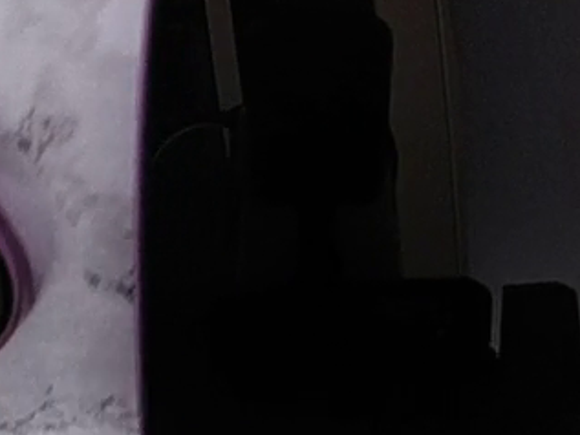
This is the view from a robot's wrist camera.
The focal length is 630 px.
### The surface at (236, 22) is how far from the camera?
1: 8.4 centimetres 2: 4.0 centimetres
1

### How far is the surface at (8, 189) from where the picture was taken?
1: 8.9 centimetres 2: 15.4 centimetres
1

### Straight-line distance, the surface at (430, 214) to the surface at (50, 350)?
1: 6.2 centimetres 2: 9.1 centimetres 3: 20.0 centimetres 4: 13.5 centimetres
1

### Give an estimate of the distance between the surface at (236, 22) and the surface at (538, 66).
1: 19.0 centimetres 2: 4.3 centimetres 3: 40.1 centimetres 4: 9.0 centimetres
2

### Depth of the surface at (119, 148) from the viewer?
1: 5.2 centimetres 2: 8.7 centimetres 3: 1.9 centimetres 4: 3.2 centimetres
2

